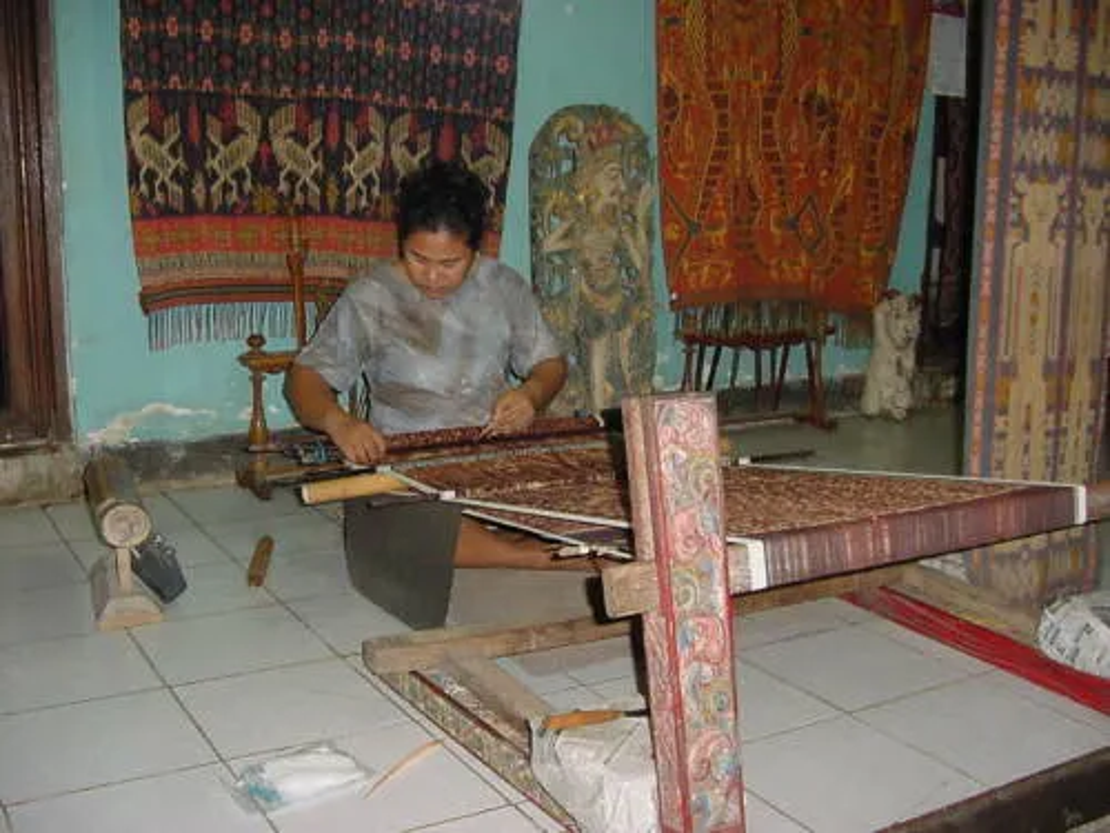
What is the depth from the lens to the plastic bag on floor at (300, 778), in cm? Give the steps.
Edge pixels: (234, 797), (361, 763)
True size across the view ≈ 23.3 cm
Size in the image = √((361 - 234)² + (797 - 763)²) = 131 px
Focal length ≈ 1160 px
Depth = focal length × true size / size in the image = 1160 × 23.3 / 131 = 206.3 cm
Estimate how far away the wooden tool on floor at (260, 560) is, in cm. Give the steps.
Edge pixels: (268, 534), (252, 587)
True size across the view ≈ 15.7 cm
Size in the image = √((268 - 252)² + (587 - 534)²) = 55 px
Depth = focal length × true size / size in the image = 1160 × 15.7 / 55 = 331.1 cm
